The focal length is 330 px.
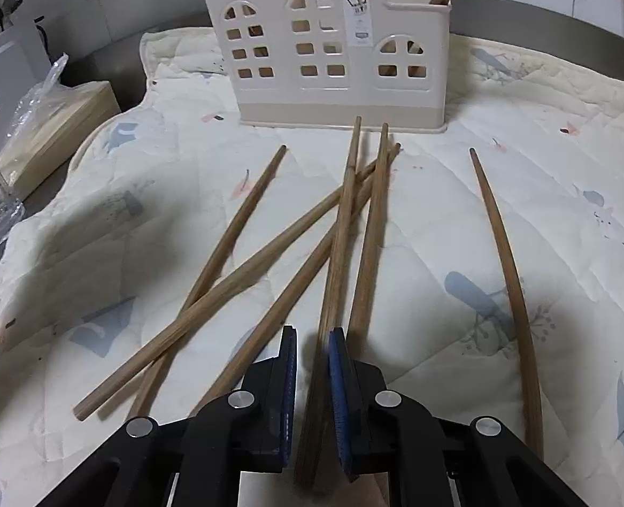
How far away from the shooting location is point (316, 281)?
0.536 ft

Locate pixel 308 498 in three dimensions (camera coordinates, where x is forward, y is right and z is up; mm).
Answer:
(97, -1, -90)

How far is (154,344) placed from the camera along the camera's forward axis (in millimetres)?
143

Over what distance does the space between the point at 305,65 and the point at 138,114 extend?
24.0 cm

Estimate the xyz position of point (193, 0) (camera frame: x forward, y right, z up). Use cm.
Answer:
(32.7, -15.9, 34.2)

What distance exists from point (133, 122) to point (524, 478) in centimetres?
43.5

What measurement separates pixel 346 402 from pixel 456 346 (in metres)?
0.074

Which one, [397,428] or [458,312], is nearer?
[397,428]

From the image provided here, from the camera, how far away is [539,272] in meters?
0.146

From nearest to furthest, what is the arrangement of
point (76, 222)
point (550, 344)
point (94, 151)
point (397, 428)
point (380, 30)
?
1. point (397, 428)
2. point (550, 344)
3. point (380, 30)
4. point (76, 222)
5. point (94, 151)

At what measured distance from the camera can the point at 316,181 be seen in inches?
8.62

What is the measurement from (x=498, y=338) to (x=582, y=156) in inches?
8.37

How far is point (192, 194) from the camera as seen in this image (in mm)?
232

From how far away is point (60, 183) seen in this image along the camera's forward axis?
1.065ft

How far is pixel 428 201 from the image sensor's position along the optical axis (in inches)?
7.53

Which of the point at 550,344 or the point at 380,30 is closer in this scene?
the point at 550,344

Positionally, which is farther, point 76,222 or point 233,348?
point 76,222

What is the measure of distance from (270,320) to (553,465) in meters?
0.143

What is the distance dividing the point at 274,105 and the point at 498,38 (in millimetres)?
238

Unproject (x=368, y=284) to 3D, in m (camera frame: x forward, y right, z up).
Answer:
(0.155, 0.027, -0.015)

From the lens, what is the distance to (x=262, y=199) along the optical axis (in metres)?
0.215

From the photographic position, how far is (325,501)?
9.6 cm

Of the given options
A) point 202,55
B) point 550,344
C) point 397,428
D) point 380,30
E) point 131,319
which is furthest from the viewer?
point 202,55
